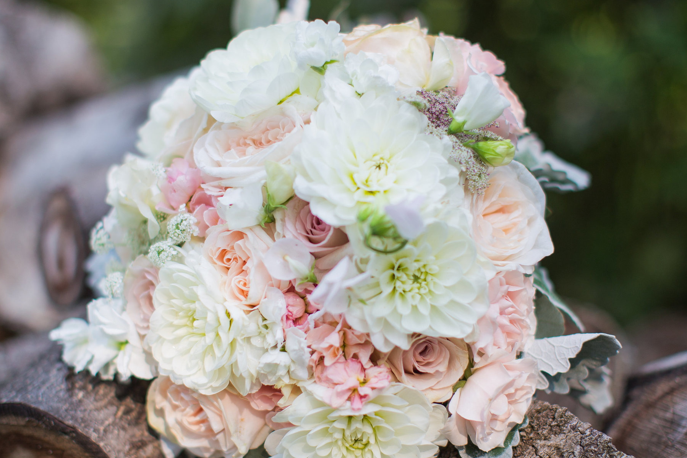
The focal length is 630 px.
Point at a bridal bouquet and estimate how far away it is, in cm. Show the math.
Pixel: (335, 262)
Opposite edges: (106, 216), (614, 339)
Size in pixels = √((614 - 106)² + (339 - 216)²) = 523 px
Actual size ≈ 26.5 cm
Distance from the camera = focal length · actual size / size in pixels = 630 · 26.5 / 523 = 31.9 cm
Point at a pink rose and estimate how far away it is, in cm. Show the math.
Pixel: (206, 420)
Opposite edges: (148, 403), (265, 437)
Size in pixels = √((265 - 148)² + (437 - 403)²) = 122 px
Actual size ≈ 6.6 cm
Distance from the camera = focal length · actual size / size in pixels = 630 · 6.6 / 122 = 34.1 cm
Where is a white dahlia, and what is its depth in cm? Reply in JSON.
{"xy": [358, 449], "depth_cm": 31.5}
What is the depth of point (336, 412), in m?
0.305
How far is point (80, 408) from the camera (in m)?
0.360
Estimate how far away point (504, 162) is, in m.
0.320
